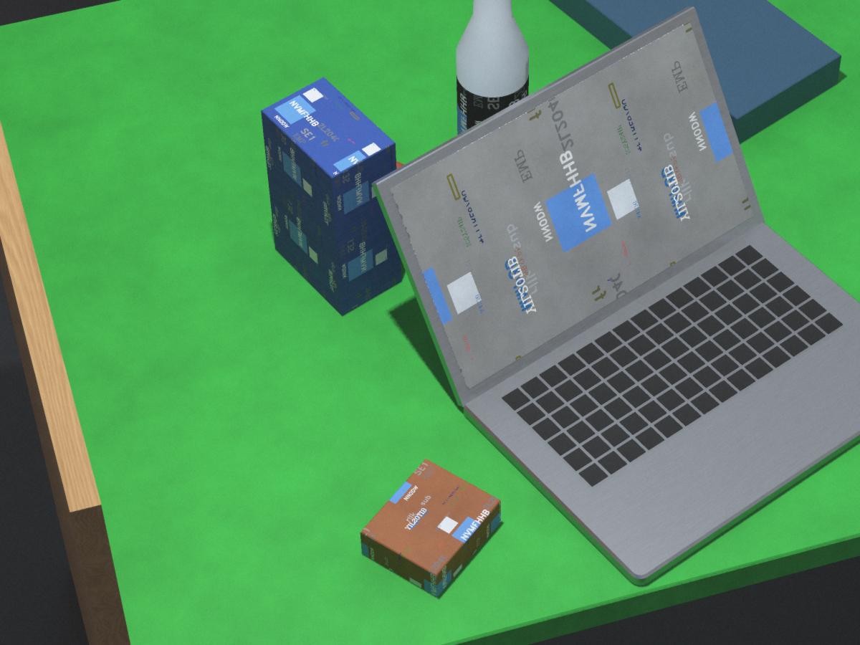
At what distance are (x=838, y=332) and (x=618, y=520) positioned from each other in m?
0.26

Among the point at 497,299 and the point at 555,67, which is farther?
the point at 555,67

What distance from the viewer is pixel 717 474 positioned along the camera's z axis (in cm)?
184.5

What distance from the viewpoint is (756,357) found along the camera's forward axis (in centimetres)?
191.9

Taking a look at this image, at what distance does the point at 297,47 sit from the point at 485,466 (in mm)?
508

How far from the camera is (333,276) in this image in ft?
6.38

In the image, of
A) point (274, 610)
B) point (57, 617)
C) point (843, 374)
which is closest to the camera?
point (274, 610)

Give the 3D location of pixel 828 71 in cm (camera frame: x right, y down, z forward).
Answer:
(35.0, -22.1, 211.5)

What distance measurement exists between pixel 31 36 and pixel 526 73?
50.2 centimetres

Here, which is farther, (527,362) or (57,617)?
(57,617)

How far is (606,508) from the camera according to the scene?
1826 millimetres

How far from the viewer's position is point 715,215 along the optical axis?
198.9 centimetres

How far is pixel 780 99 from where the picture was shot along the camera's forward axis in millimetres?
2091

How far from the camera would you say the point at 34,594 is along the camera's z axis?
2836 mm

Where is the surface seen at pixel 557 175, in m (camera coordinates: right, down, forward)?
(0.101, -0.116, 1.904)

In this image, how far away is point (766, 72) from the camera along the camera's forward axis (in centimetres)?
210.0

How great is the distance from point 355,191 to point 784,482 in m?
0.40
